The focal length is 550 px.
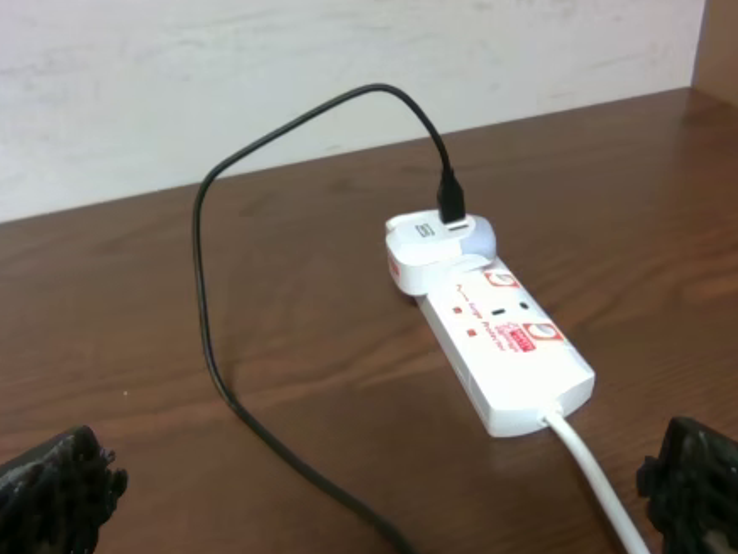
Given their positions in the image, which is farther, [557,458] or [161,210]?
[161,210]

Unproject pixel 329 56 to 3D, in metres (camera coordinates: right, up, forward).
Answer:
(-0.040, 0.224, 0.558)

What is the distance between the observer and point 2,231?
559mm

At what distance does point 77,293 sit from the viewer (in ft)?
1.47

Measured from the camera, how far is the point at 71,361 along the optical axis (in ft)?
1.24

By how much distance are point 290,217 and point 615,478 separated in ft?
1.13

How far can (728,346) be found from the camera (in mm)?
321

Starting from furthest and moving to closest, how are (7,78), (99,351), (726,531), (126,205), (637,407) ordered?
(126,205)
(7,78)
(99,351)
(637,407)
(726,531)

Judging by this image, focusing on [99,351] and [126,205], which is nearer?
[99,351]

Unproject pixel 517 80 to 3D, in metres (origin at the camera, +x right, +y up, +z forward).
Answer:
(0.168, 0.223, 0.620)

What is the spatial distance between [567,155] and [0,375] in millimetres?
528

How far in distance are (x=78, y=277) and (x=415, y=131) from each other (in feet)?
1.24

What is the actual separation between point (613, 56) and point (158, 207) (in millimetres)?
538

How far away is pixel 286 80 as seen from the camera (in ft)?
1.84

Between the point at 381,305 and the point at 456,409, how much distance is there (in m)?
0.10

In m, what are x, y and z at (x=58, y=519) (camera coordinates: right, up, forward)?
(-0.046, -0.036, 0.080)

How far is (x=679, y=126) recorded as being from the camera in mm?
586

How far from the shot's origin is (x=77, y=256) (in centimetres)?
50.0

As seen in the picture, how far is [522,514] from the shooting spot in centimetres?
24.8

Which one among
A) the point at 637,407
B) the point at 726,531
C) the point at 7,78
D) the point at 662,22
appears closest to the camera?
the point at 726,531

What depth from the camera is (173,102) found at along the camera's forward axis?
1.789 ft

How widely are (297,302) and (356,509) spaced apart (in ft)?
0.57

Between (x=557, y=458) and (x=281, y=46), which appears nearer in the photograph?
(x=557, y=458)
